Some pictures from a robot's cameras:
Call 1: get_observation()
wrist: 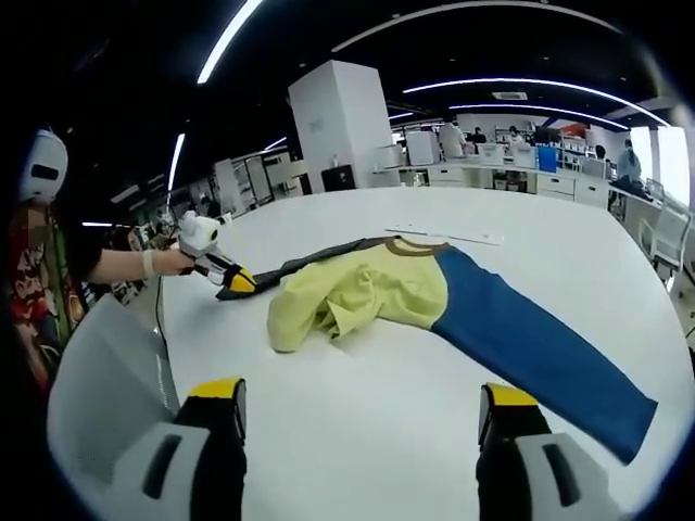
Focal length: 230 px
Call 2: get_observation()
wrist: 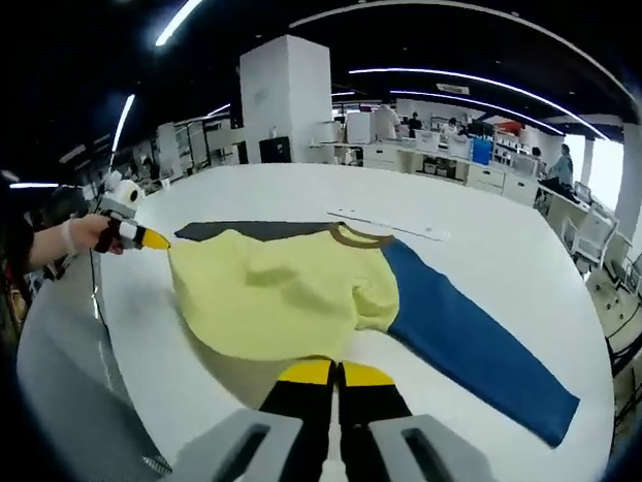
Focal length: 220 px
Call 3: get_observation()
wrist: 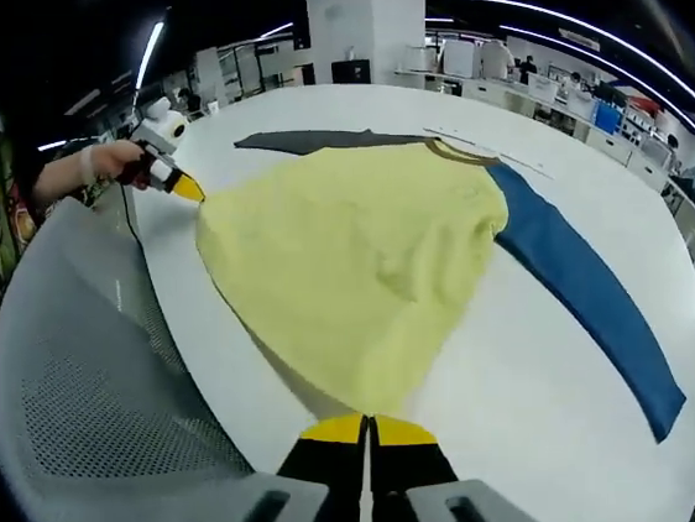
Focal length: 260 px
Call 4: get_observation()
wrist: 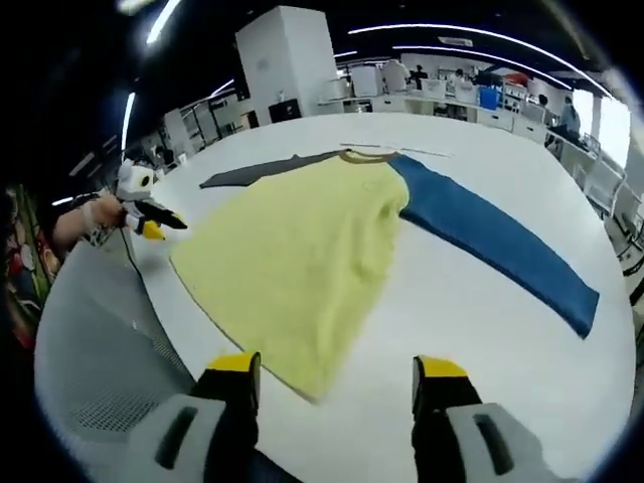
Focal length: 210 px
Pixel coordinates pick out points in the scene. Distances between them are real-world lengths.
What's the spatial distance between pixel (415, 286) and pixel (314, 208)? 18.8 cm
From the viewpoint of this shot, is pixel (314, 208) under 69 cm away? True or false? true
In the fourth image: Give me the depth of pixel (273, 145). 71.1 cm
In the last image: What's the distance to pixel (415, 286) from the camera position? 18.8 cm
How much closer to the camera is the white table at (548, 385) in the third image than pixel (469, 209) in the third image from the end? 44.4 cm
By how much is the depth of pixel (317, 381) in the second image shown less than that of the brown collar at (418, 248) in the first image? 37.4 cm
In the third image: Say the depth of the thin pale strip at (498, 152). 41.8 cm
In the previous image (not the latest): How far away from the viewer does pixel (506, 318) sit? 17.8 cm
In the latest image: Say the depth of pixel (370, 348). 15.5 cm
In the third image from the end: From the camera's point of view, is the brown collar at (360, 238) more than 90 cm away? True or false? false
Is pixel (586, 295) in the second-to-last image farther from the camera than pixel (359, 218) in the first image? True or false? false
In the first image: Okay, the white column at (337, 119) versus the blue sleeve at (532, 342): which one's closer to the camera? the blue sleeve
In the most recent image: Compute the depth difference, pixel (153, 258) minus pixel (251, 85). -195.2 cm
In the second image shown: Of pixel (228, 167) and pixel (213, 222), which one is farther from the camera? pixel (228, 167)
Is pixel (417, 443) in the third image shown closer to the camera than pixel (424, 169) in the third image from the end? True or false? true
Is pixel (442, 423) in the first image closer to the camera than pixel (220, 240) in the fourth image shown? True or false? true
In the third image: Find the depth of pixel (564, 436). 10.1 cm
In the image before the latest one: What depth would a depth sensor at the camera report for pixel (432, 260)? 22.3 cm
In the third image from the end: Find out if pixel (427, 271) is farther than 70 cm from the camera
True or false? false
